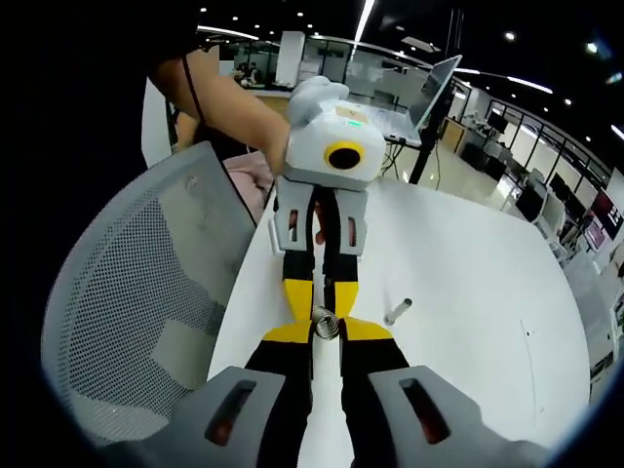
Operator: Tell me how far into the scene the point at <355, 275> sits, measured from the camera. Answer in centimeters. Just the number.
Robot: 16
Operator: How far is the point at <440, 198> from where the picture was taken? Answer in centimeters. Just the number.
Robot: 56
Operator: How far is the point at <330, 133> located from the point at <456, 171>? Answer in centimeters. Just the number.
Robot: 416
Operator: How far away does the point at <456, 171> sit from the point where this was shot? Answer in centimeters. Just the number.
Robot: 319
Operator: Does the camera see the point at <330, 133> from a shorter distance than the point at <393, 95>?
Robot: yes
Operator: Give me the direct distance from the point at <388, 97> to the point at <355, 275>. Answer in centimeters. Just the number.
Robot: 569
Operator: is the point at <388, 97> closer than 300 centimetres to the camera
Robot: no
